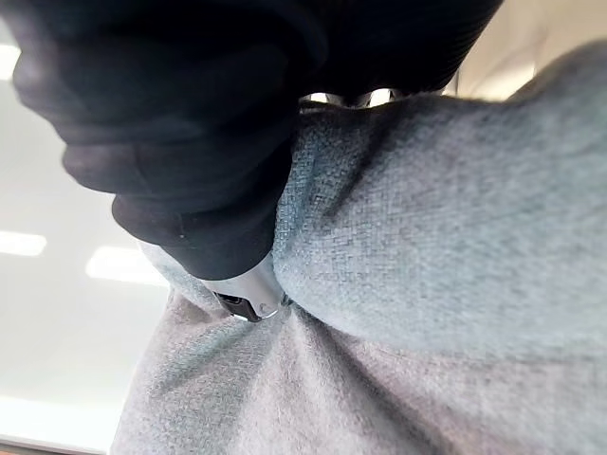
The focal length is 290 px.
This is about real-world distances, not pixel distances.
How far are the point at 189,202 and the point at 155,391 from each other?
0.085 m

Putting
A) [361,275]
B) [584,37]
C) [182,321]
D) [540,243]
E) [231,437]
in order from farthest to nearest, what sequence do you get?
1. [584,37]
2. [182,321]
3. [231,437]
4. [361,275]
5. [540,243]

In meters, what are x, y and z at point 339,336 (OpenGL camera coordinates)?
(0.013, -0.030, -0.086)

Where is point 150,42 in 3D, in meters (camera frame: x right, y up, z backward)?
(-0.020, 0.026, -0.038)

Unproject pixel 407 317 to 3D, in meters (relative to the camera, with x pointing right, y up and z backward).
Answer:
(0.025, -0.018, -0.065)

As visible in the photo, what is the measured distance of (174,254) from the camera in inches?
2.70

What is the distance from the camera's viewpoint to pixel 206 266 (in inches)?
2.79

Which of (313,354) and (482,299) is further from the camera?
(313,354)

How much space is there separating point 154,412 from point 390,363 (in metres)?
0.086

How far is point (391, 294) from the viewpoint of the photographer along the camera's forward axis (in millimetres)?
65

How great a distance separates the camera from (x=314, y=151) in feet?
0.223

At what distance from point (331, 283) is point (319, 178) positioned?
26mm

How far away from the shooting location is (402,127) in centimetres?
6.1

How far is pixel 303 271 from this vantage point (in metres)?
0.073

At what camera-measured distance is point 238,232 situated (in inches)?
2.58

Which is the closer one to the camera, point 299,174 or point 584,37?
point 299,174

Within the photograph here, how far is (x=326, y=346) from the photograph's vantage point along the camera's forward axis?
8.6cm

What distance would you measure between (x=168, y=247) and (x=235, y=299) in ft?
0.120

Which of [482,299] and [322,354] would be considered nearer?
[482,299]

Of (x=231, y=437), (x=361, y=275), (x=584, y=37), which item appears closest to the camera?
(x=361, y=275)

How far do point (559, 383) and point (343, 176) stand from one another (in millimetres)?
54

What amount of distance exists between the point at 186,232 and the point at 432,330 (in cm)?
5.8

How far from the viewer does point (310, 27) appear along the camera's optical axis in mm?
45
